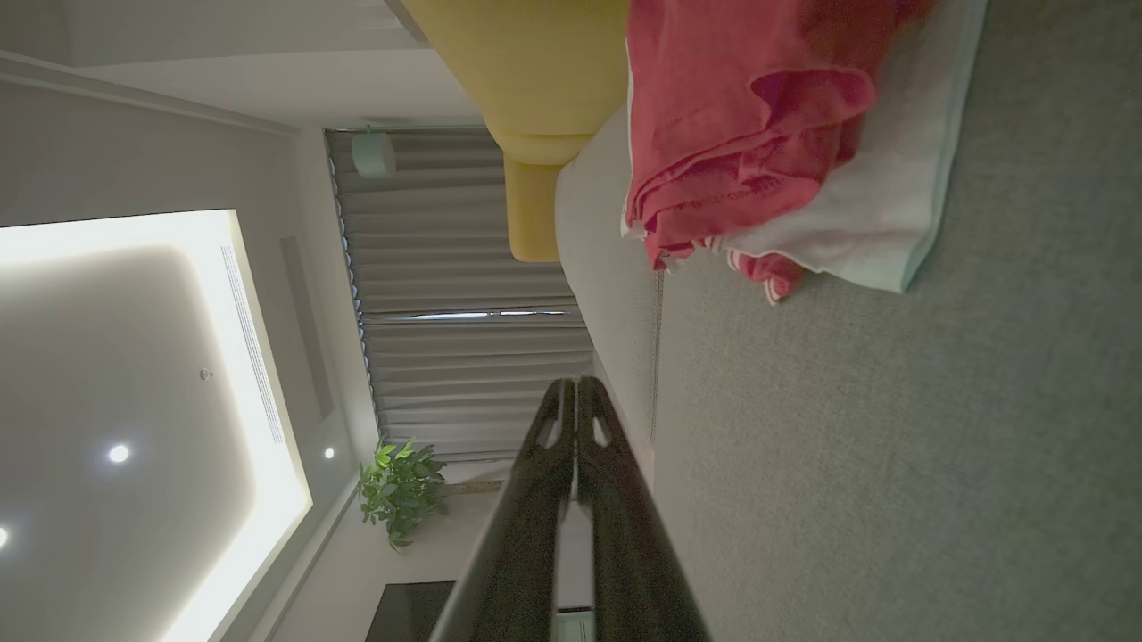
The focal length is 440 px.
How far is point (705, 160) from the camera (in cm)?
14.8
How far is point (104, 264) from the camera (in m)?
1.749
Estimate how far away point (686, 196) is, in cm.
15.6
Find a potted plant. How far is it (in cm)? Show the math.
Pixel: (401, 485)
Edges: (363, 520), (434, 457)
Size in pixels = √((434 − 363)² + (520 − 457)²) = 95 px
Actual size ≈ 73.2 cm
Distance = focal length × actual size / size in pixels = 440 × 73.2 / 95 = 339.0 cm
